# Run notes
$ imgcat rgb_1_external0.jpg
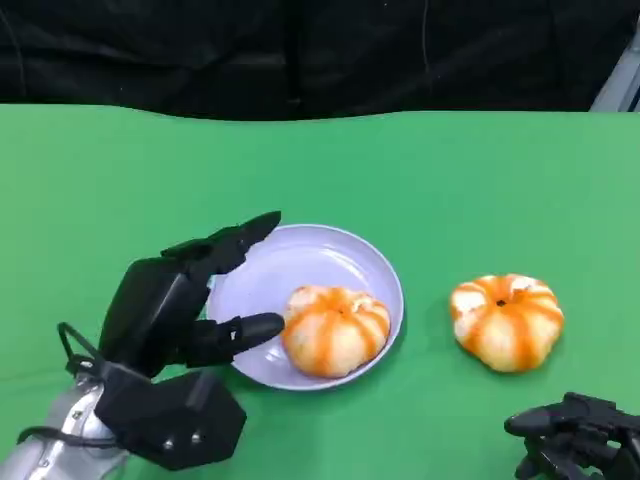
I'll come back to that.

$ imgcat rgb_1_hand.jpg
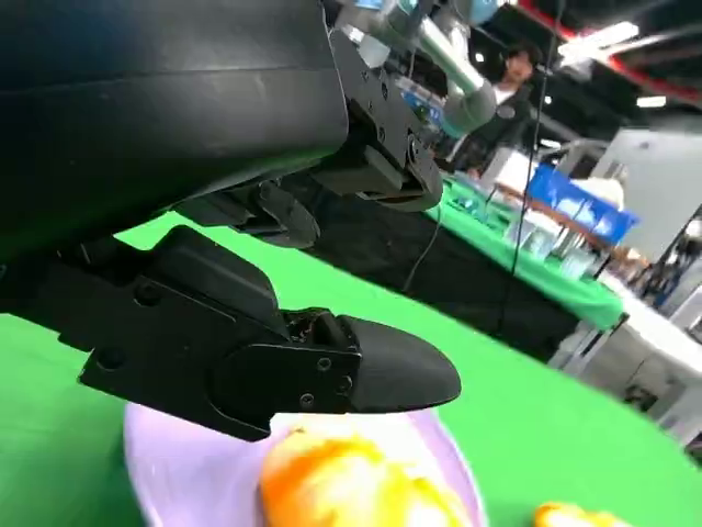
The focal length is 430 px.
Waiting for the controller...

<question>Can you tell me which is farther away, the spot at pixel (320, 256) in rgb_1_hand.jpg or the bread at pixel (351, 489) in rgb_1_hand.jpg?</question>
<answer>The spot at pixel (320, 256) in rgb_1_hand.jpg.</answer>
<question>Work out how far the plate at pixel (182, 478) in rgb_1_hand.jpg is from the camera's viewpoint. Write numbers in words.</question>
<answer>One hundred eighty-six millimetres.</answer>
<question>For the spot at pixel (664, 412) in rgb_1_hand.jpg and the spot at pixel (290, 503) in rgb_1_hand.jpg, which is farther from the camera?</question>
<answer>The spot at pixel (664, 412) in rgb_1_hand.jpg.</answer>
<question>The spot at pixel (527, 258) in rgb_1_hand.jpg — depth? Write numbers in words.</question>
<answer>Eight hundred seventy-two millimetres.</answer>
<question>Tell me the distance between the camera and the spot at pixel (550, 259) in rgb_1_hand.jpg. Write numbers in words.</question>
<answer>Nine hundred twenty-seven millimetres.</answer>
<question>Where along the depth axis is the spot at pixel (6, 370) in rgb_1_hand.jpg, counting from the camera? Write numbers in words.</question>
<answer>One hundred ninety-five millimetres.</answer>
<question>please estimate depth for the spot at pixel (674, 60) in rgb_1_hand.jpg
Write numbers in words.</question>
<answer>Four thousand seven hundred forty millimetres.</answer>
